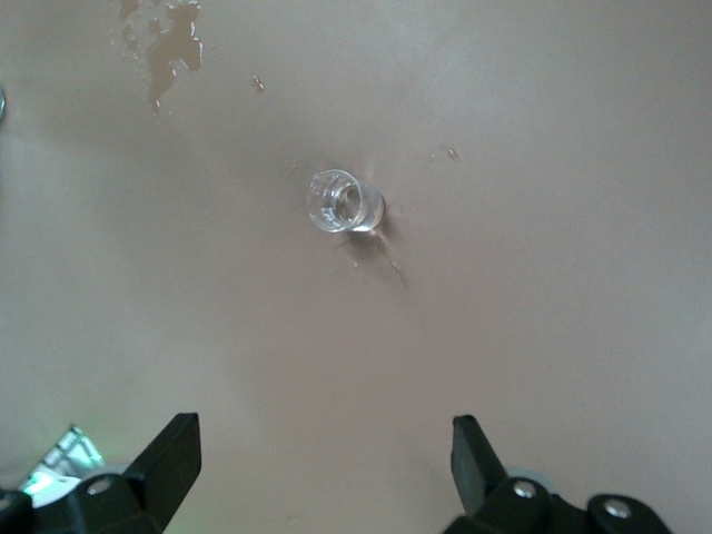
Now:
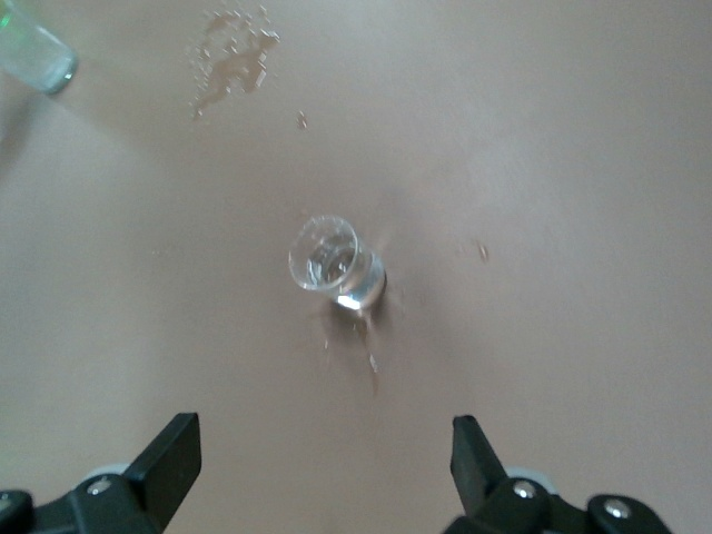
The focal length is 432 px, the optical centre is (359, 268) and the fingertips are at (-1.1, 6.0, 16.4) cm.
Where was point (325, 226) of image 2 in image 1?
[325, 178]
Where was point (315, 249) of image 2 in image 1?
[325, 199]
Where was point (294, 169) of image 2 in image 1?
[270, 131]
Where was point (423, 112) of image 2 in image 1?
[363, 45]
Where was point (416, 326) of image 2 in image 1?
[420, 227]
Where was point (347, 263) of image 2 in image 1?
[352, 199]
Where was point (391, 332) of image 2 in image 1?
[401, 237]
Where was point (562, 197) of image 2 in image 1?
[501, 88]
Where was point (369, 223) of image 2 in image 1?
[354, 158]
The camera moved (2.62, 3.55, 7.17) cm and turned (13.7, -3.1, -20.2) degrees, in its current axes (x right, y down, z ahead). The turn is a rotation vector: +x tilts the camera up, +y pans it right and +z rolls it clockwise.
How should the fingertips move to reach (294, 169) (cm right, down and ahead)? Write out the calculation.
Match in image 1: (270, 131)
Lens distortion: small
Corrected for the turn = (270, 131) rotated by (-13.7, 3.1, 20.2) degrees = (330, 220)
Shift in y = 220 - 169 = 51 px
Pixels from centre = 220 - 268 = -48 px
Depth = (focal length * move down - pixels from centre * move ahead) / shift = (432 * 3.55 - (-48) * 7.17) / 51 = (1533.6 - (-344.16)) / 51 = 1877.76 / 51 = 36.8 cm
Right of the camera = (x - centre x) * depth / focal length = (294 - 359) * 36.8 / 432 = -5.5 cm
Down from the camera = (y - centre y) * depth / focal length = (169 - 268) * 36.8 / 432 = -8.4 cm
Offset = (right, down, depth) - fingertips = (-5.5, -8.4, 36.8) - (-1.1, 6.0, 16.4) = (-4.4, -14.4, 20.4) cm
Between the fingers? no
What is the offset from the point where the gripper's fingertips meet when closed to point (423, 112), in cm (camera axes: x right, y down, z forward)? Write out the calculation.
Match in image 1: (363, 45)
Lens distortion: small
Corrected for the turn = (363, 45) rotated by (-13.7, 3.1, 20.2) degrees = (438, 178)
Shift in y = 178 - 112 = 66 px
Pixels from centre = 178 - 268 = -90 px
Depth = (focal length * move down - pixels from centre * move ahead) / shift = (432 * 3.55 - (-90) * 7.17) / 66 = (1533.6 - (-645.3)) / 66 = 2178.9 / 66 = 33.0 cm
Right of the camera = (x - centre x) * depth / focal length = (423 - 359) * 33.0 / 432 = 4.9 cm
Down from the camera = (y - centre y) * depth / focal length = (112 - 268) * 33.0 / 432 = -11.9 cm
Offset = (right, down, depth) - fingertips = (4.9, -11.9, 33.0) - (-1.1, 6.0, 16.4) = (6.0, -17.9, 16.6) cm
Between the fingers? no
